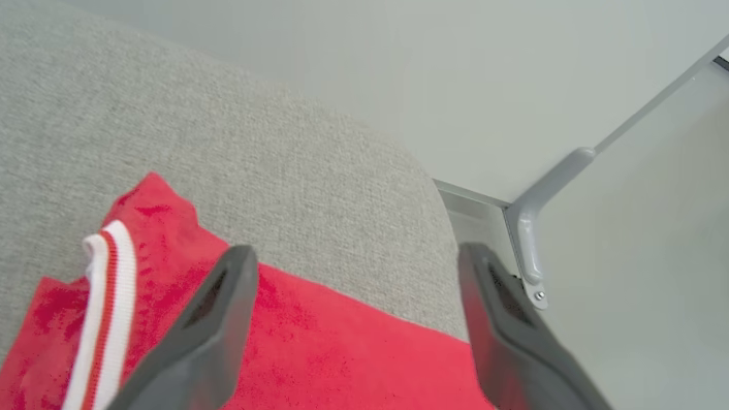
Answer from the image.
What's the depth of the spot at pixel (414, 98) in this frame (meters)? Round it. Around 0.71 m.
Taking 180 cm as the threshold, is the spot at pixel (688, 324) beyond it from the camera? no
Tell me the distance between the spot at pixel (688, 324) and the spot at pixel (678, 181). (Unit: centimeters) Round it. roughly 60 cm
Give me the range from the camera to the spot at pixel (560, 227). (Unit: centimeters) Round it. Roughly 122 cm from the viewpoint.
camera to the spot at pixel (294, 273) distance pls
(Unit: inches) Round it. Estimated at 10 in.
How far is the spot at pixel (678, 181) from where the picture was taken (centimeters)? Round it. Maybe 167 cm.
